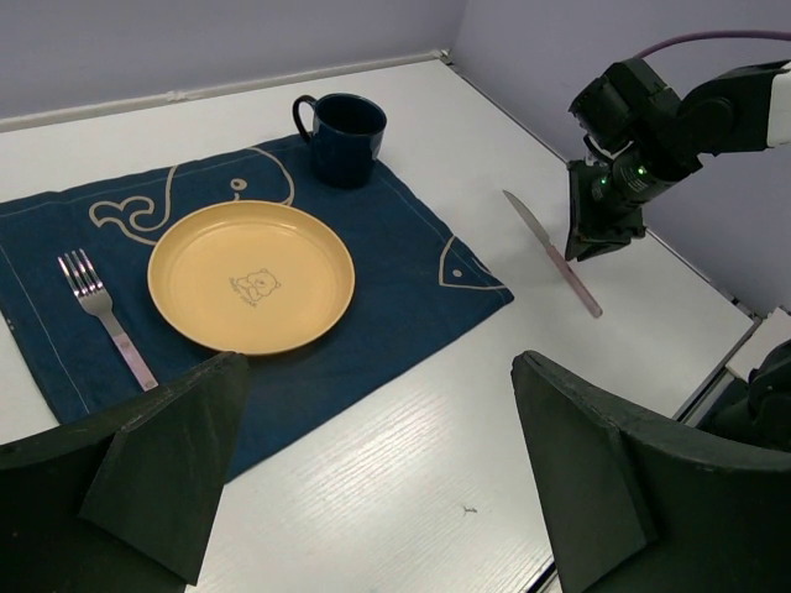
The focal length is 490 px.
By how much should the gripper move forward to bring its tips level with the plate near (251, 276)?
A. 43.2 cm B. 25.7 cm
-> B
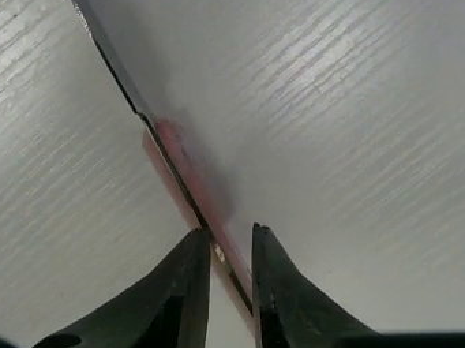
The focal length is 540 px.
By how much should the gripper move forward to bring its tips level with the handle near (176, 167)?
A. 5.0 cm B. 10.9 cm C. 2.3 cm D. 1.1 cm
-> C
